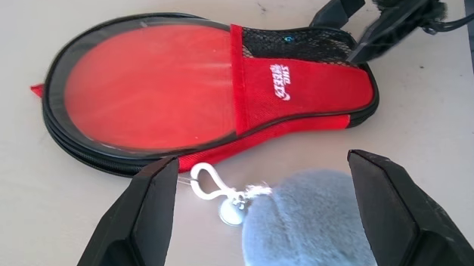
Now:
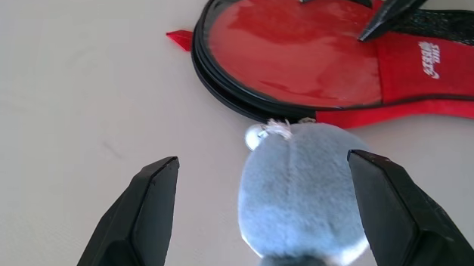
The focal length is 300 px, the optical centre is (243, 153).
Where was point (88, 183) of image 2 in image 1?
out of view
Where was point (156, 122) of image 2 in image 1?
hidden
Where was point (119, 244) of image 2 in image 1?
on the gripper
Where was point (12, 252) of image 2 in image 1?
out of view
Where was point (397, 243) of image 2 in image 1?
on the gripper
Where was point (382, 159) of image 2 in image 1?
on the gripper
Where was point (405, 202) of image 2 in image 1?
on the gripper
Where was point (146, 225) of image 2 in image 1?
on the gripper
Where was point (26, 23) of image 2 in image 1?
out of view
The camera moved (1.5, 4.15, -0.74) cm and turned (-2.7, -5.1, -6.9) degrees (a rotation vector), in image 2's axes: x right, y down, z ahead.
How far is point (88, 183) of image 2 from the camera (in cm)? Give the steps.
Match in image 1: out of view, so can't triangulate
Depth ≈ 19.6 cm
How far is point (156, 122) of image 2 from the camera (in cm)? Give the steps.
Match in image 1: hidden, so can't triangulate
Depth ≈ 22.4 cm
